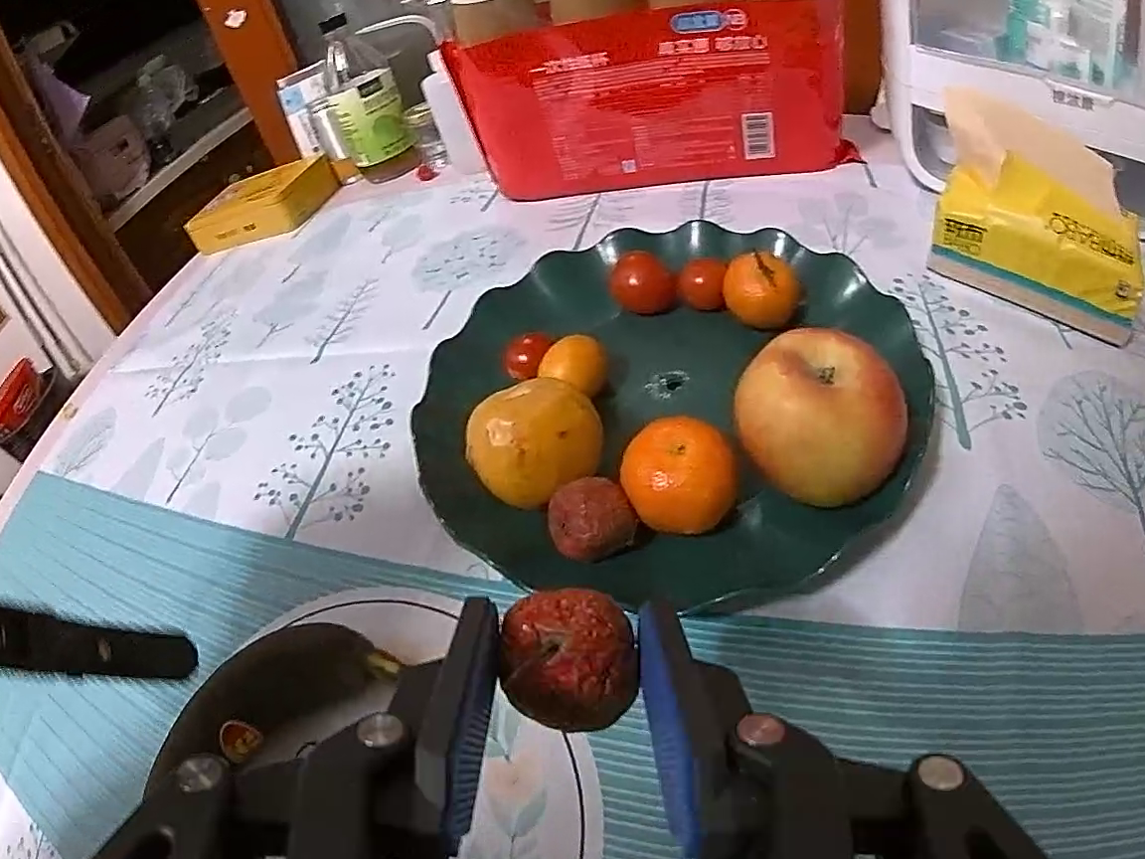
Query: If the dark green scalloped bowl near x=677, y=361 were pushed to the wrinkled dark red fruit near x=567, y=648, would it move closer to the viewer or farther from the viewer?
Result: closer
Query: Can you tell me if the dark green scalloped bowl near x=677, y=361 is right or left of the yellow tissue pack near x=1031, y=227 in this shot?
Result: left
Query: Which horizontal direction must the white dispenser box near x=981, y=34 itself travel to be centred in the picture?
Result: left
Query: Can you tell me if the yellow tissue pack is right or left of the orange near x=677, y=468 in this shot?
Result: right
